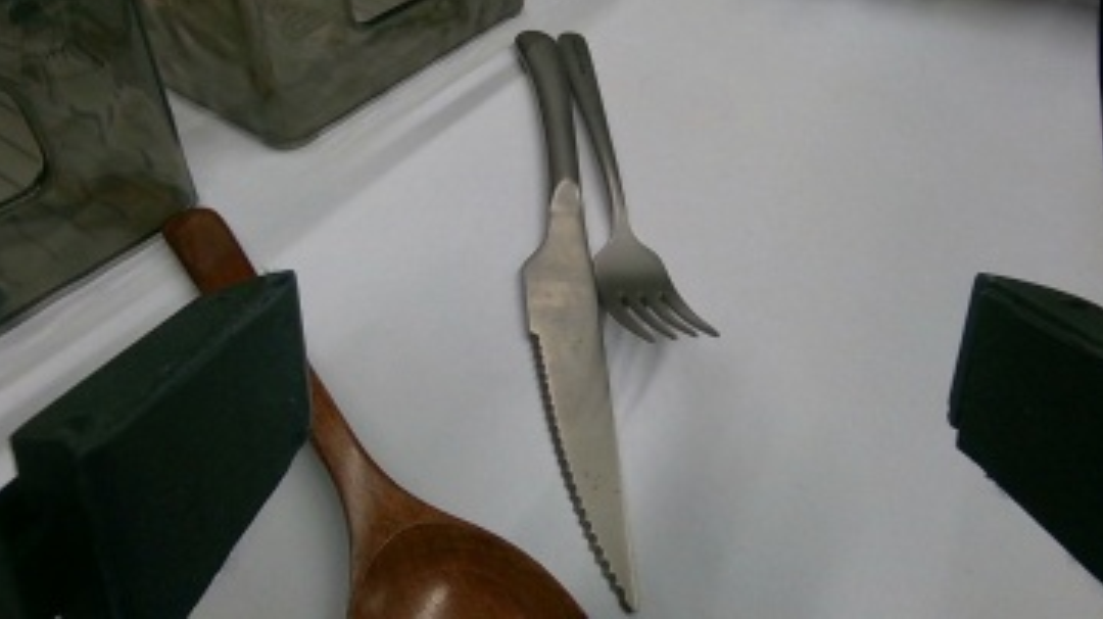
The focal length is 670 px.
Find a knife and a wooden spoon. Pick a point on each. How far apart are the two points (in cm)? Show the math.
Knife: pixel (562, 314), depth ≈ 18.8 cm
Wooden spoon: pixel (436, 568), depth ≈ 12.6 cm
Offset in the image plane ≈ 4.9 cm
Depth offset = 18.8 - 12.6 = 6.2 cm
Distance = sqrt(offset in the image plane^2 + depth offset^2) = sqrt(4.9^2 + 6.2^2) = 7.9 cm
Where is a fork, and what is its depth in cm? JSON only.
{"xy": [635, 286], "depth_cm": 19.9}
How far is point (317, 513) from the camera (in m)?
0.14
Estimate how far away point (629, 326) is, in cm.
18.6
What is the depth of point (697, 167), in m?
0.25
